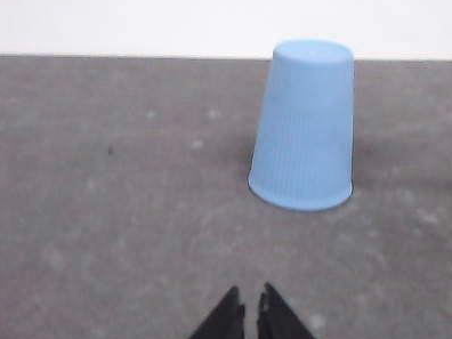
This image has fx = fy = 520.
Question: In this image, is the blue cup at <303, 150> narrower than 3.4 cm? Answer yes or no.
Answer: No.

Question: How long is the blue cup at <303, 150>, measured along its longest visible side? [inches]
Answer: 4.9 in.

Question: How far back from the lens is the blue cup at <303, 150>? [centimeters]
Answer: 37.4 cm.

